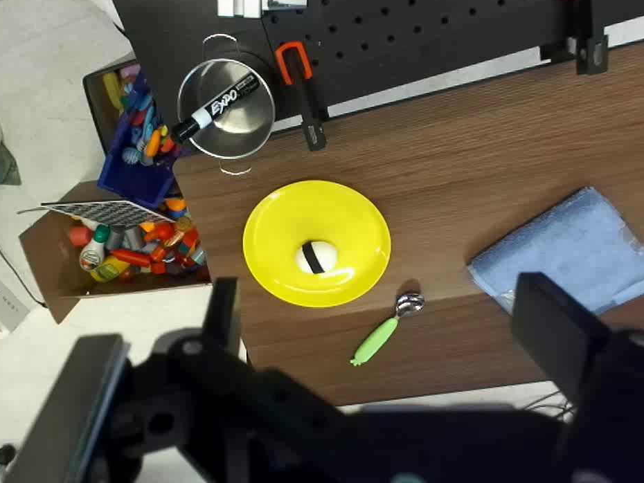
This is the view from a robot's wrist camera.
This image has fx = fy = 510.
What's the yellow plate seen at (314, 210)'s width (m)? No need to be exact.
Around 0.19 m across.
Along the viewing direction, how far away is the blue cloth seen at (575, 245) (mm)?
610 mm from the camera.
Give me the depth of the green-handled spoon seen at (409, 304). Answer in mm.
Looks like 695 mm.
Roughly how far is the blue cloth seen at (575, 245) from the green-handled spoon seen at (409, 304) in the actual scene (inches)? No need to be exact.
Around 8 in.
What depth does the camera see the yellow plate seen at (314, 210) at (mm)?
The camera is 643 mm from the yellow plate seen at (314, 210).
